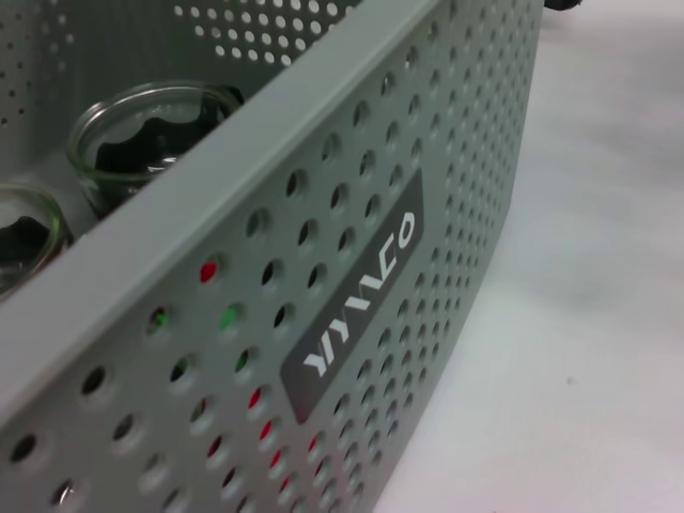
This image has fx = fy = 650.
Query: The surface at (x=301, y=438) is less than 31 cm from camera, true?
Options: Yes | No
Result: Yes
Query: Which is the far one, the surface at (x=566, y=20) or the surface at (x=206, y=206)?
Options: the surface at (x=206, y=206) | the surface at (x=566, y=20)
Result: the surface at (x=566, y=20)
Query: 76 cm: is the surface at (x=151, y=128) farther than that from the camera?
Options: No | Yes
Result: No
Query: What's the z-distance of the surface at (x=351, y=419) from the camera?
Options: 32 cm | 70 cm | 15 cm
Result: 15 cm
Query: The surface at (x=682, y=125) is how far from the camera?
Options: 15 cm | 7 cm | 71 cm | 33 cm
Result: 33 cm
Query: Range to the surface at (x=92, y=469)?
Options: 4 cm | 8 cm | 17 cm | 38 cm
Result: 8 cm
